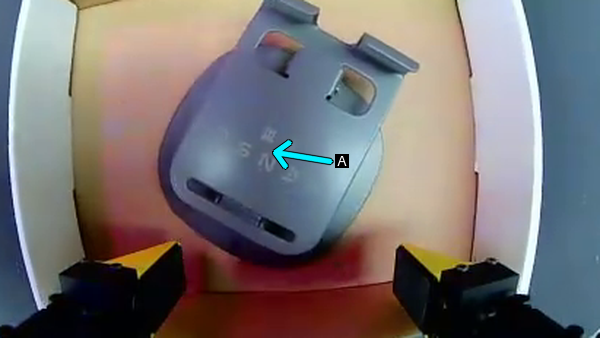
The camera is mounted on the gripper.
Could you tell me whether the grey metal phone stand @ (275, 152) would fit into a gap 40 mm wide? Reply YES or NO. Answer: NO
